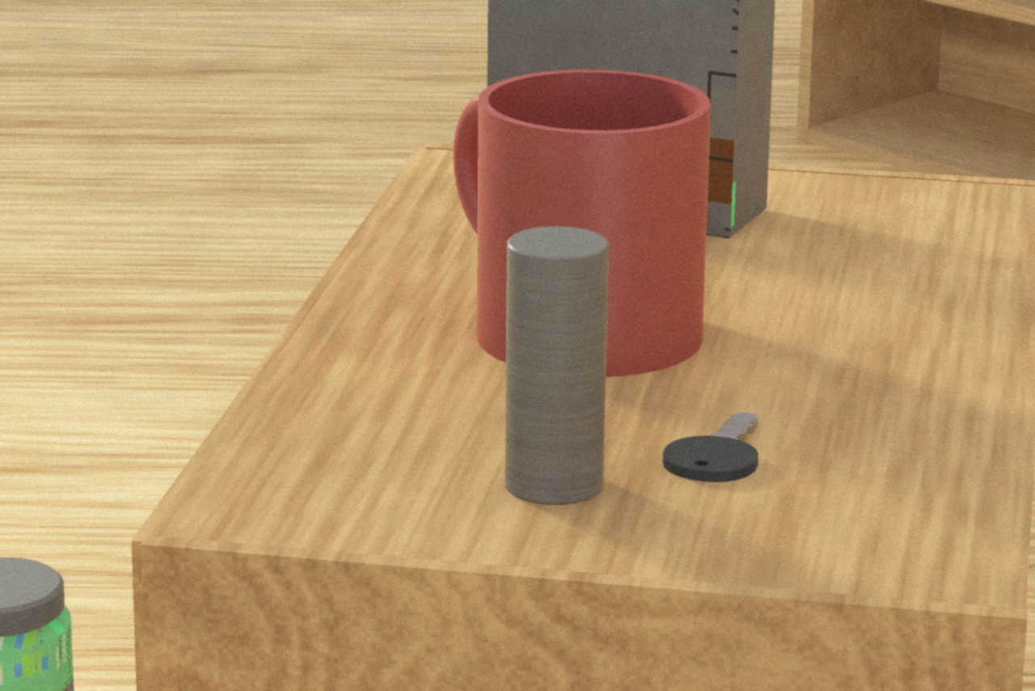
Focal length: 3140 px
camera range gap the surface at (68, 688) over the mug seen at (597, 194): 0.579 m
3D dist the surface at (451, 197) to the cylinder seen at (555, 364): 0.281 m
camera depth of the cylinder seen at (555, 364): 0.840 m
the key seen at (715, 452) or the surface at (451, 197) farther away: The surface at (451, 197)
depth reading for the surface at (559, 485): 0.852 m
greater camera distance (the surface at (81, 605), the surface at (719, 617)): The surface at (81, 605)
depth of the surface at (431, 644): 0.821 m
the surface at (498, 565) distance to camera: 0.816 m
